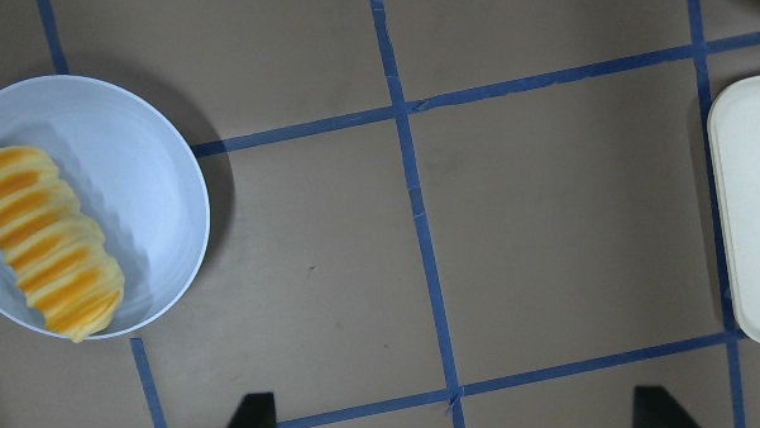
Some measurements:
Query: Measure the gap from the fingertips to the bread at (51, 257).
Result: 37.3 centimeters
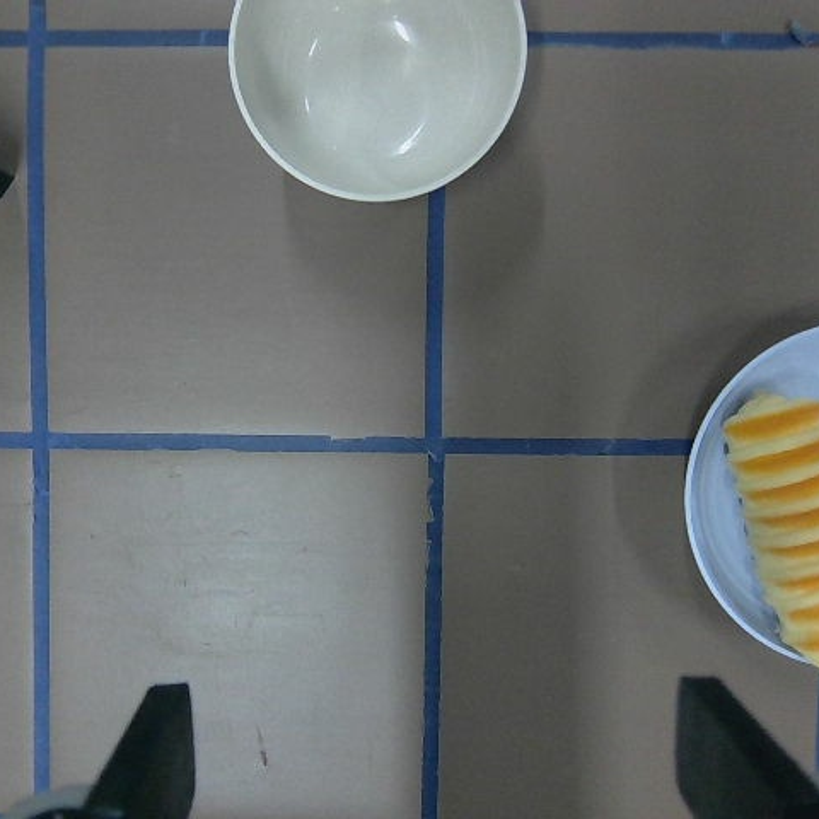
Query: Measure the gap from the fingertips to the bread at (811, 551).
Result: 35.7 centimeters
